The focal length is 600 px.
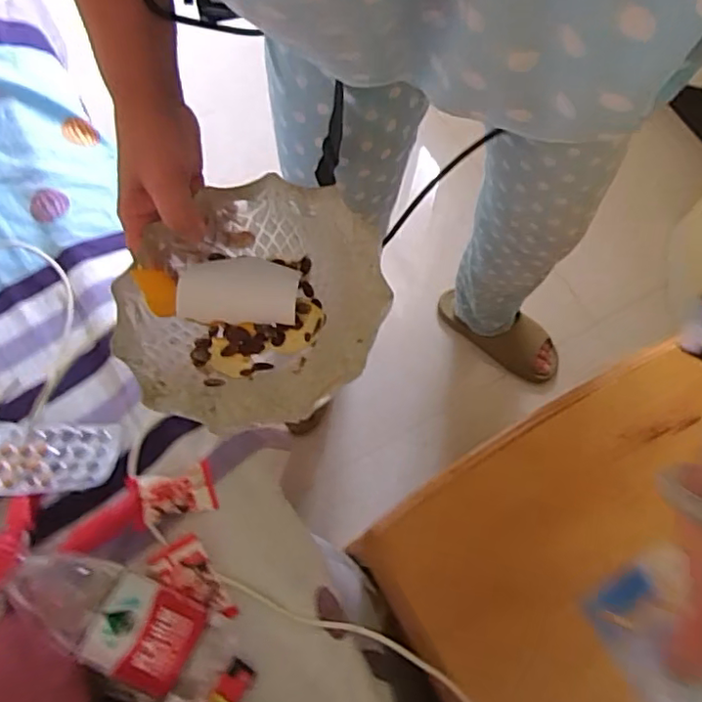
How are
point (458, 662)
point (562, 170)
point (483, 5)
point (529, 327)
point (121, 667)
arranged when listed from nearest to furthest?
point (483, 5) → point (121, 667) → point (458, 662) → point (562, 170) → point (529, 327)

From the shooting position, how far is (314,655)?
42.7 centimetres

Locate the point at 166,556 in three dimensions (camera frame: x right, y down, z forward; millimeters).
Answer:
(-134, 150, 435)

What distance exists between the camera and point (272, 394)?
365mm

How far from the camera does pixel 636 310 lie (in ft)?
3.85

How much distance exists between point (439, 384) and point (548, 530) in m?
0.58

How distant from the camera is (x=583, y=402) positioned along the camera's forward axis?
1.847 ft

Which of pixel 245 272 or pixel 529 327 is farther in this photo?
pixel 529 327

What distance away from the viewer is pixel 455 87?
27.7cm

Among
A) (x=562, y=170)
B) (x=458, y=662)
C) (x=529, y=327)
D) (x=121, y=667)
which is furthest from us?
(x=529, y=327)

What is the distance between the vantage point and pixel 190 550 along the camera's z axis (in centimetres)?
43.6

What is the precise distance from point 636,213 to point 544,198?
2.337 ft

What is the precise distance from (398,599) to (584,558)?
160 millimetres

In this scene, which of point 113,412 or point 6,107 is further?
point 6,107

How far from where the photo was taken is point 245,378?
1.265 feet

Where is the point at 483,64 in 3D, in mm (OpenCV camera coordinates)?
(55, -119, 247)

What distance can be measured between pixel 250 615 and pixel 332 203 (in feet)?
0.98

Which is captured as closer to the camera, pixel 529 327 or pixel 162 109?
pixel 162 109

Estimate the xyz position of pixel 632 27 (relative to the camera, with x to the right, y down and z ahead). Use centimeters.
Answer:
(8.9, -10.2, 18.9)

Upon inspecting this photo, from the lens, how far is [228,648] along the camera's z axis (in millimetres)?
419

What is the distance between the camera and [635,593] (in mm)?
304

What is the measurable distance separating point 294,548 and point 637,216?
1.06 metres

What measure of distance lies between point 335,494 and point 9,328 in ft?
1.88
